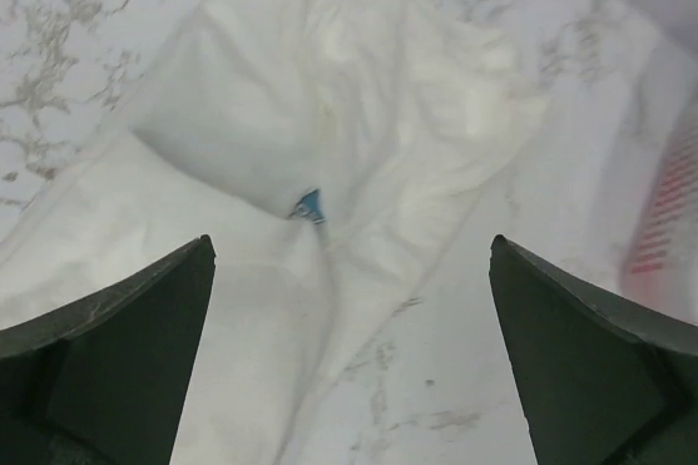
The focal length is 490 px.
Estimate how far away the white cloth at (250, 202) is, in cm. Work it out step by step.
True size ~ 22.7 cm
Edges: (124, 106), (392, 311)
Size in the image = sqrt((392 - 124)**2 + (311 - 106)**2) = 337 px
Depth = focal length * true size / size in the image = 490 * 22.7 / 337 = 33.0 cm
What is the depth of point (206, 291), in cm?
14.2
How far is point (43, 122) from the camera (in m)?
0.306
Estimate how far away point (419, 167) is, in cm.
37.0
